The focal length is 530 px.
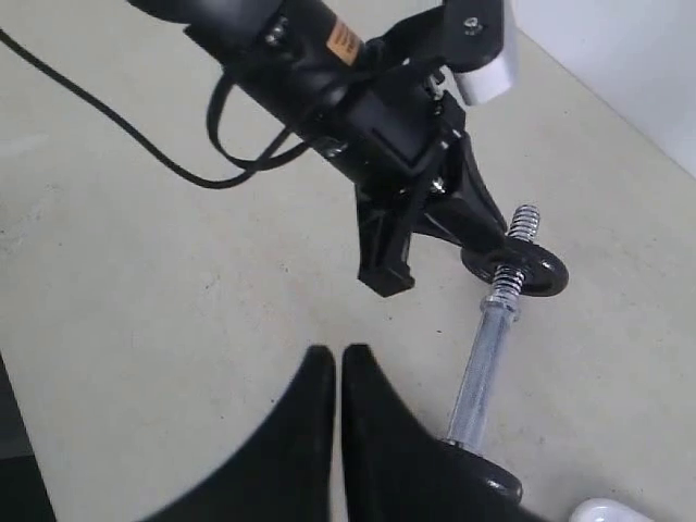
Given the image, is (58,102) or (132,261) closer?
(132,261)

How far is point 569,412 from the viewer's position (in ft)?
1.530

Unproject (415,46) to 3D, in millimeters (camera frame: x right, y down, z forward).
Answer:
(34, -93, 260)

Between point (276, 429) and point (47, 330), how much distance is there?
46.4 centimetres

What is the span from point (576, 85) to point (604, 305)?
0.320 m

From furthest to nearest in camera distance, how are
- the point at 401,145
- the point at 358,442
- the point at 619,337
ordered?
the point at 619,337, the point at 401,145, the point at 358,442

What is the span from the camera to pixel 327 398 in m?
0.092

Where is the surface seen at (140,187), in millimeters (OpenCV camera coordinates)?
(-213, -52, 559)

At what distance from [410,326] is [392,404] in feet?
1.363

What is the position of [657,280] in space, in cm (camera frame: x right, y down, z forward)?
(31.6, 4.3, 55.0)

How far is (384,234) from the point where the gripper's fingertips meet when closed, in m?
0.172

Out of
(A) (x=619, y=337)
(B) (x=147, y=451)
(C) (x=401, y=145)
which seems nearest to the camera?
(C) (x=401, y=145)

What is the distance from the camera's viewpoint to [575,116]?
0.671 metres

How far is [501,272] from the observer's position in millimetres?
474

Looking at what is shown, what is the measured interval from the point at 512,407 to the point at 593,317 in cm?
13.0

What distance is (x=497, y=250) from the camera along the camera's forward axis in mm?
458

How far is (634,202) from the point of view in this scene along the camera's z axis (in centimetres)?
60.4

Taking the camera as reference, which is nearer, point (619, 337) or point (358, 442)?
point (358, 442)

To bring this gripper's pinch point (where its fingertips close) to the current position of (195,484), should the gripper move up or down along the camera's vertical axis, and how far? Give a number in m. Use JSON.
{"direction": "down", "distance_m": 0.156}

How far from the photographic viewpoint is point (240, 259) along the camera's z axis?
522 millimetres

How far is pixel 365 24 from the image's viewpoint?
73.7 centimetres

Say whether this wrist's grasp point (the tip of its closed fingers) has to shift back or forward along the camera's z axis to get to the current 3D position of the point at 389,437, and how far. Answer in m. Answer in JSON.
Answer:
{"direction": "back", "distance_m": 0.041}

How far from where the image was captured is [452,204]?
312mm

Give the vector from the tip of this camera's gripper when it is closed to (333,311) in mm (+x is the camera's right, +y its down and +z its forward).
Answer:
(-11, 37, 379)

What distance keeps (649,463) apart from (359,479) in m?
0.474

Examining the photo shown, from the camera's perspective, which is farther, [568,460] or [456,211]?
[568,460]

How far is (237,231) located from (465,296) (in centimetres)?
23.5
